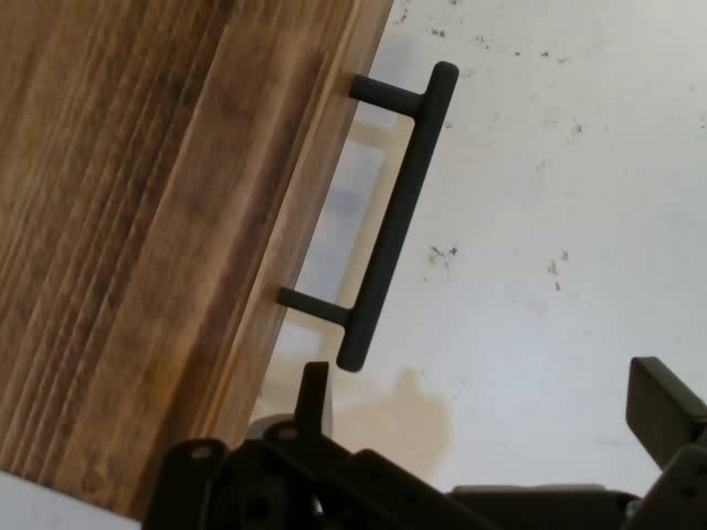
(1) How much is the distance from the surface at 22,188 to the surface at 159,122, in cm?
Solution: 6.8 cm.
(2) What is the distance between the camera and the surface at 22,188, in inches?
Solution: 11.9 in.
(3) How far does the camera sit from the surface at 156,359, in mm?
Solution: 290 mm.
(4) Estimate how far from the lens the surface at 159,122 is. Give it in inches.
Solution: 12.0 in.
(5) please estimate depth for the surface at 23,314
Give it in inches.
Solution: 11.6 in.
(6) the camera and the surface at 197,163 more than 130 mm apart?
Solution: Yep.
